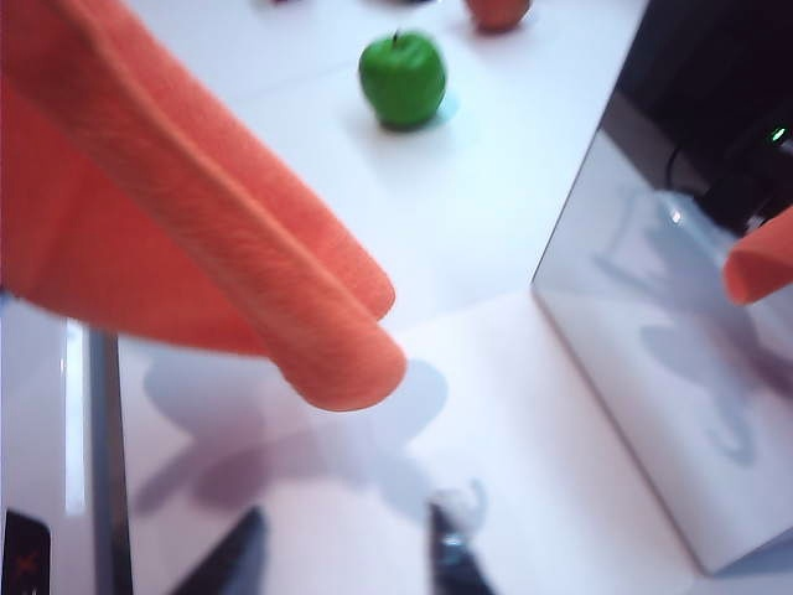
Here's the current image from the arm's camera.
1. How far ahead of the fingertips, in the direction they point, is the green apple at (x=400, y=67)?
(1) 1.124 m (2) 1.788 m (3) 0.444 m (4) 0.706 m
(3)
